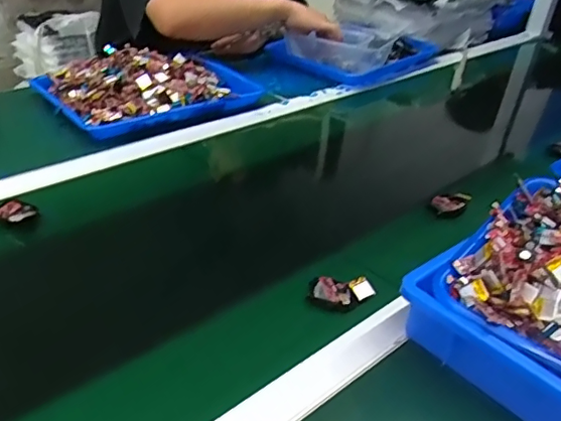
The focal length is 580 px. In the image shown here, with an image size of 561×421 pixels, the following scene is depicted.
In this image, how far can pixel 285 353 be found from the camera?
0.59 m

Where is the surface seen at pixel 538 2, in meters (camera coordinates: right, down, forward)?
(0.653, -0.527, 1.491)

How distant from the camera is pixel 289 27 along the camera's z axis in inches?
43.58

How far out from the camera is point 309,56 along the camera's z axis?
3.761 feet

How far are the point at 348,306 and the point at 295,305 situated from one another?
0.180ft

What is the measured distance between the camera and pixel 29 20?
2.22 m

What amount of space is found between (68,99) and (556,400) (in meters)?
0.74

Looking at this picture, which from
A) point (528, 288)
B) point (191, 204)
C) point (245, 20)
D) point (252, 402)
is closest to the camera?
point (528, 288)

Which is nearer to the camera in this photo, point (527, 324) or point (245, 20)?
point (527, 324)

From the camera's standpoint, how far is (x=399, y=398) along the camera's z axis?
0.49 m

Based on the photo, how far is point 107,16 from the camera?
1.31 metres

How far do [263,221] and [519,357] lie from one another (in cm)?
121.2

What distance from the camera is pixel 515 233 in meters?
0.55

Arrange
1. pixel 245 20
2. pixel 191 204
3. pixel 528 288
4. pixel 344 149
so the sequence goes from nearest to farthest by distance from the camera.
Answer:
1. pixel 528 288
2. pixel 245 20
3. pixel 191 204
4. pixel 344 149

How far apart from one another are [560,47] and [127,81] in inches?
64.21

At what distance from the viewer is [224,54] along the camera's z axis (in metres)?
1.19

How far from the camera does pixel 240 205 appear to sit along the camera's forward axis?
1555mm

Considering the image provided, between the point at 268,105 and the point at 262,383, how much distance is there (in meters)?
0.54

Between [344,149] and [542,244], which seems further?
[344,149]

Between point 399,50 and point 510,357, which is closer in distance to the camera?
point 510,357

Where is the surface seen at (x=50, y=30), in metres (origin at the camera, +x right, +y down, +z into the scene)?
(-0.874, -0.685, 2.155)

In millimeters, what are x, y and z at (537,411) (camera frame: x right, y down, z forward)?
(200, 157, 459)

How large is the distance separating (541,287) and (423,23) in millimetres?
907
